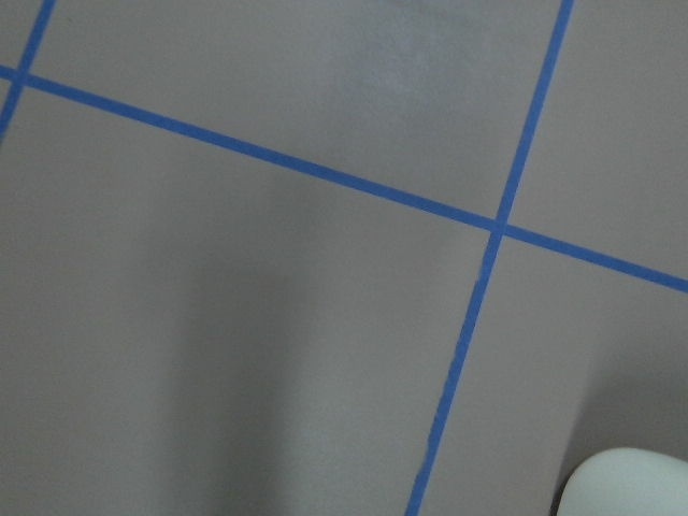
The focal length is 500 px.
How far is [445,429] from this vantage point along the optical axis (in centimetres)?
39.3

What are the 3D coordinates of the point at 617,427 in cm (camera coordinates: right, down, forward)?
(21.9, 13.7, 39.8)

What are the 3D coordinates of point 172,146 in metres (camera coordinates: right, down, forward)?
(-0.137, -0.087, 0.394)

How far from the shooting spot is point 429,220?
39.9 centimetres

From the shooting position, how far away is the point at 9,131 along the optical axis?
1.278 ft

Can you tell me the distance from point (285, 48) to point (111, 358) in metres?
0.280

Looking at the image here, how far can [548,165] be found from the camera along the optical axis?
0.404m

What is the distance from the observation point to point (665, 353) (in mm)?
402

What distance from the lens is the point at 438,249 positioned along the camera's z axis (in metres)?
0.398

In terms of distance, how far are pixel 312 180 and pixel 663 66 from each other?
12.10 inches

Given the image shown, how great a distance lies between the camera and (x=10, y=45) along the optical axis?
393mm

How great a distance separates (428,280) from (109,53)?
312mm

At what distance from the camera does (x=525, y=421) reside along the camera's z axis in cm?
39.6

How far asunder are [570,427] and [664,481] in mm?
85

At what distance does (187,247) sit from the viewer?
39.0 cm

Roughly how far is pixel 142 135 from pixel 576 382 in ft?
1.305

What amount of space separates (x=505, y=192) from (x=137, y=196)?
294mm

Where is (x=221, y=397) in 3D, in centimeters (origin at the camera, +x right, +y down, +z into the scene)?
(-9.6, 11.0, 38.7)
